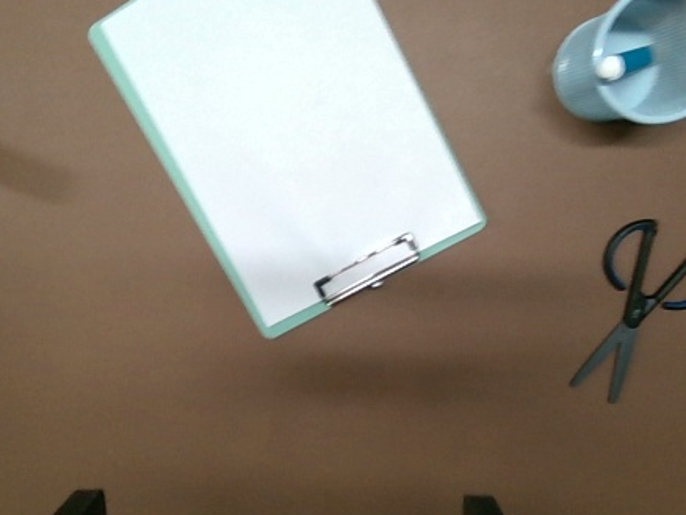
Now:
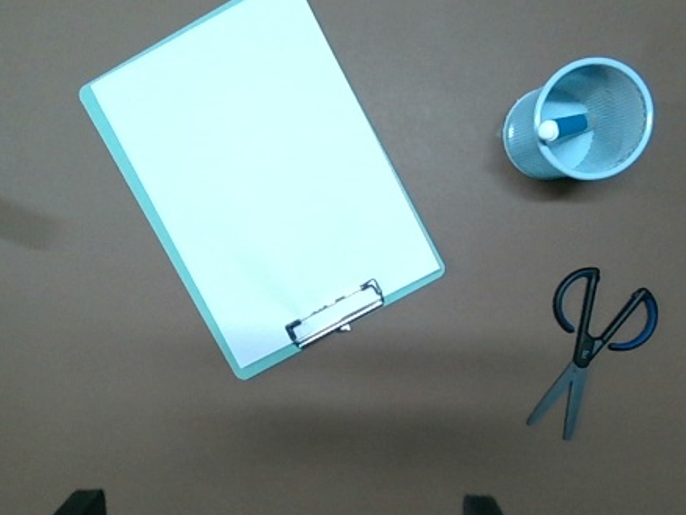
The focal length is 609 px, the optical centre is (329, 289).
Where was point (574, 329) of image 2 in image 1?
[625, 287]
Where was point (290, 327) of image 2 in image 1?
[319, 285]
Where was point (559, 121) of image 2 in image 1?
[624, 56]
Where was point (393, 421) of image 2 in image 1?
[428, 382]
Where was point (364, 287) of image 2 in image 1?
[397, 241]
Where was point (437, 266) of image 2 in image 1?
[478, 219]
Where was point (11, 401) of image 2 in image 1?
[37, 358]
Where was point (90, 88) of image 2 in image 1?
[100, 26]
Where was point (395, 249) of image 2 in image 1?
[432, 200]
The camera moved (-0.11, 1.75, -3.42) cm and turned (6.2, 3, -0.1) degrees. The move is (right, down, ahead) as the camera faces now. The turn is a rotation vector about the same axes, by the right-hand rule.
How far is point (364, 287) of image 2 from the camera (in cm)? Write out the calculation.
Same point in image 1: (397, 241)
Lens distortion: small
Without the rotation = (397, 241) rotated by (-6.2, -3, 0.1) degrees = (365, 307)
Shift in y = 307 - 287 = 20 px
Pixels from centre = 307 - 289 = 18 px
Depth = (focal length × move down - pixels from centre × move ahead) / shift = (609 × 1.75 - 18 × (-3.42)) / 20 = (1065.75 - (-61.56)) / 20 = 1127.31 / 20 = 56.4 cm
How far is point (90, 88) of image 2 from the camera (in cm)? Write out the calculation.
Same point in image 1: (100, 26)
Lens distortion: small
Without the rotation = (100, 26) rotated by (-6.2, -3, 0.1) degrees = (73, 96)
Shift in x = 73 - 90 = -17 px
Pixels from centre = 73 - 329 = -256 px
Depth = (focal length × move right - pixels from centre × move ahead) / shift = (609 × (-0.11) - (-256) × (-3.42)) / (-17) = (-66.99 - 875.52) / (-17) = -942.51 / (-17) = 55.4 cm
